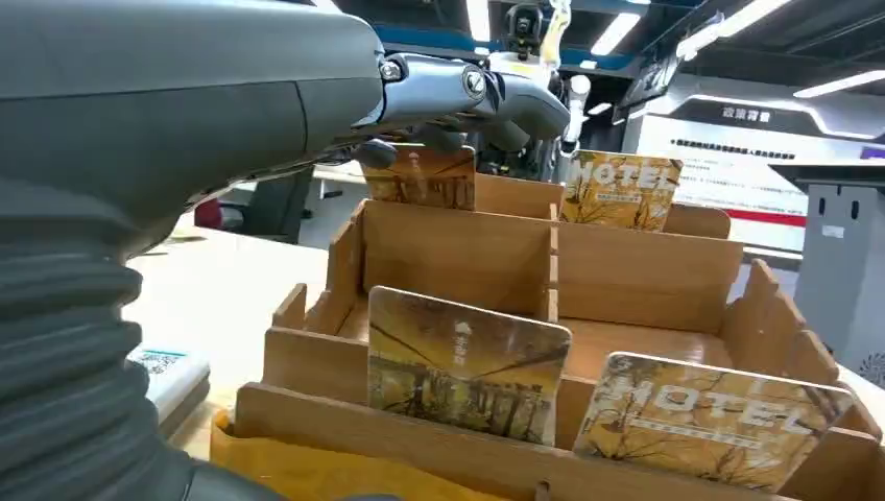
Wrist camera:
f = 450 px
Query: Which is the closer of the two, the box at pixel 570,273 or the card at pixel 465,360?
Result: The card
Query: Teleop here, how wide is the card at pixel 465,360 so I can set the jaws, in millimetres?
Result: ~51 millimetres
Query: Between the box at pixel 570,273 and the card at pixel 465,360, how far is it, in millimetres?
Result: ~120 millimetres
